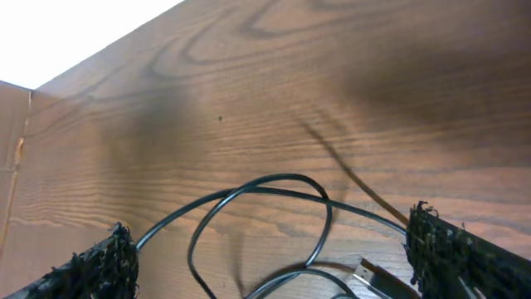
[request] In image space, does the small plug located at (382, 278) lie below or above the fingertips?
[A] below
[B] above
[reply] A
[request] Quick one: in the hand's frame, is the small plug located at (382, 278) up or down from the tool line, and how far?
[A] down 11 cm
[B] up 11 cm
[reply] A
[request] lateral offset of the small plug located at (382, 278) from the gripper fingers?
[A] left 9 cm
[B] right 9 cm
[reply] B
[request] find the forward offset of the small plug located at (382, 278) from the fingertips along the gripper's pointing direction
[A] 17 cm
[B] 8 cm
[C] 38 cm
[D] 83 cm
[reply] B
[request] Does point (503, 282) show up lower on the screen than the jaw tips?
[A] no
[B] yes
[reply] B
